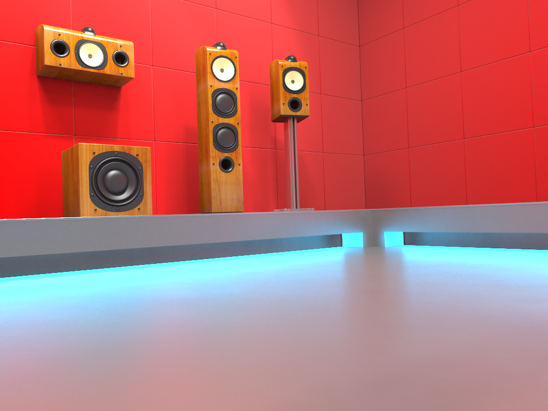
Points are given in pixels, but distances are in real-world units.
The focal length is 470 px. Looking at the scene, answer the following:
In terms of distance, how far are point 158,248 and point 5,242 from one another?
0.76 metres

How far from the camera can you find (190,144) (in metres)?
3.29

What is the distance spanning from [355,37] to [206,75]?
2.03 m

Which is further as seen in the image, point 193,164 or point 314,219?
point 193,164

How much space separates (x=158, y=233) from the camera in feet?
7.53

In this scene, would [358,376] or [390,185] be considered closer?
[358,376]

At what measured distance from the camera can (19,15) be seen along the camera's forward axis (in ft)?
8.82

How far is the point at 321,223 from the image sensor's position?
2.92 m

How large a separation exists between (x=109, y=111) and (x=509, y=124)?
265 centimetres

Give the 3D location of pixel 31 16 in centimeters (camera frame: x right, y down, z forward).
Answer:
(-139, -108, 273)

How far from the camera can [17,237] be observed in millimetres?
1939

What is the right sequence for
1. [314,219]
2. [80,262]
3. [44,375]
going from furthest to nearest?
[314,219]
[80,262]
[44,375]

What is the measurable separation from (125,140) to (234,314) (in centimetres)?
220

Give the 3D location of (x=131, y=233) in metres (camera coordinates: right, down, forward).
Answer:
(-0.67, 0.13, 2.22)

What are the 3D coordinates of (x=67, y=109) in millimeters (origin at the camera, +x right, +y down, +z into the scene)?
(-1229, -567, 2819)

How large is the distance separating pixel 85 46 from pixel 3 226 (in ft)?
4.10

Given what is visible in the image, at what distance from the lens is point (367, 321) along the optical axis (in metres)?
1.00

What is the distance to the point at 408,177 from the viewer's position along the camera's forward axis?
3.93 meters

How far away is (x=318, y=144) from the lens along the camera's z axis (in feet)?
13.1

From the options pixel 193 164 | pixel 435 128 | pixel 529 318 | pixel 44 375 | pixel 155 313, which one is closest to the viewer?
pixel 44 375

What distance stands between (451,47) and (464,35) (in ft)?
0.40

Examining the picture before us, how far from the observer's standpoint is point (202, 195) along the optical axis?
295 cm

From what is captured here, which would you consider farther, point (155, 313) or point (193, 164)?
point (193, 164)
